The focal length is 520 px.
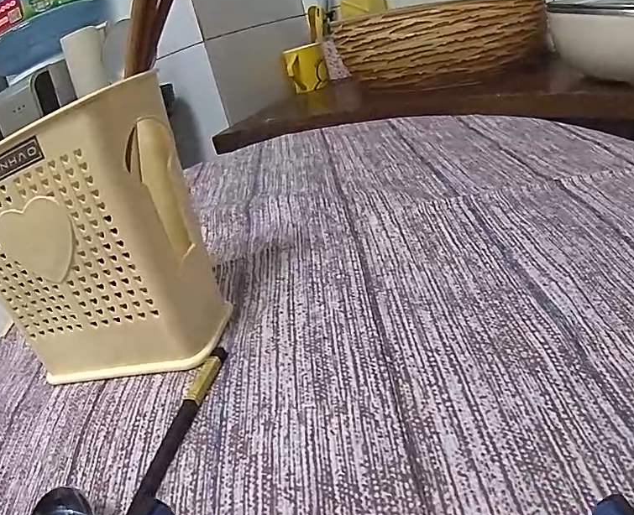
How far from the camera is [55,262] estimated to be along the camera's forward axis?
0.251m

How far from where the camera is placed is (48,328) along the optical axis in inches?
11.14

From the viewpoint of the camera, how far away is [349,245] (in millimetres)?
341

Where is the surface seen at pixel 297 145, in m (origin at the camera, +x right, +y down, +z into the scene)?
(-0.026, -0.141, 0.638)

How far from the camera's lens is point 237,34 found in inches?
39.02

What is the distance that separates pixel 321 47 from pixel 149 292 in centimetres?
96.6

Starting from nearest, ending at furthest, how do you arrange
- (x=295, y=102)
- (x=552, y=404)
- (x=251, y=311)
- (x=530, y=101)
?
(x=552, y=404) < (x=251, y=311) < (x=530, y=101) < (x=295, y=102)

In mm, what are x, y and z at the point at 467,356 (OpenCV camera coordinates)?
(66, 43, 219)

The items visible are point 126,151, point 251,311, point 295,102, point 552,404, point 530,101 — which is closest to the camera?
point 552,404

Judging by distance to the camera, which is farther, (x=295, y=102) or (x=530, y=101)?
(x=295, y=102)

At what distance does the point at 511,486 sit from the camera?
153mm

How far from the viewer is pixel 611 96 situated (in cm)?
59.4

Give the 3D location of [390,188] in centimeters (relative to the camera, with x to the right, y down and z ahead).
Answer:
(6.1, -5.9, 43.0)

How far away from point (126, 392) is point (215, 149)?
0.815 meters

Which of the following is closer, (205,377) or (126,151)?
(126,151)

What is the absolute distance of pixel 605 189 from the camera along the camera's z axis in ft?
1.104

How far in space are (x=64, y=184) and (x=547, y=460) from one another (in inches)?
9.40

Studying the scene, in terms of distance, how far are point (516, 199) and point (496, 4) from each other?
48.8cm

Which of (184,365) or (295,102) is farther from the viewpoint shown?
(295,102)

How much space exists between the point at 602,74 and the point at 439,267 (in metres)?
0.533

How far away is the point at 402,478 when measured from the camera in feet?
0.561

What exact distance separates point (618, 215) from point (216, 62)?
834 millimetres

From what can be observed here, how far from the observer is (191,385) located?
248 mm
